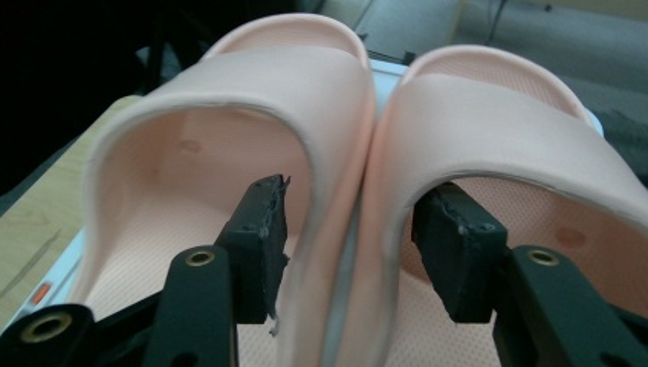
Check if the point at (x=77, y=196) is closer to camera than the point at (x=583, y=37). yes
Check which of the point at (x=26, y=211) and the point at (x=466, y=20) is farther from the camera. It would be the point at (x=466, y=20).
Give me the range from the camera to the point at (x=179, y=31). Report lengths in meters. Around 1.19m.
